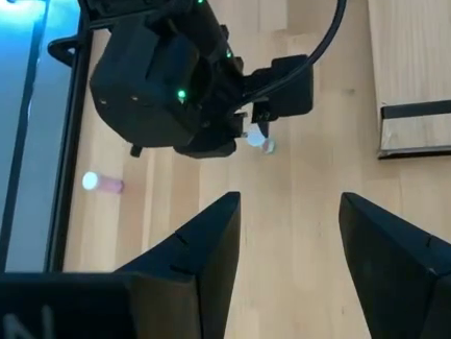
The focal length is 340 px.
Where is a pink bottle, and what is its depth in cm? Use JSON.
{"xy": [95, 182], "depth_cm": 49.3}
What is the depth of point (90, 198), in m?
0.56
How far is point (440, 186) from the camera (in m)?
0.41
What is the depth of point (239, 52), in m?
0.55
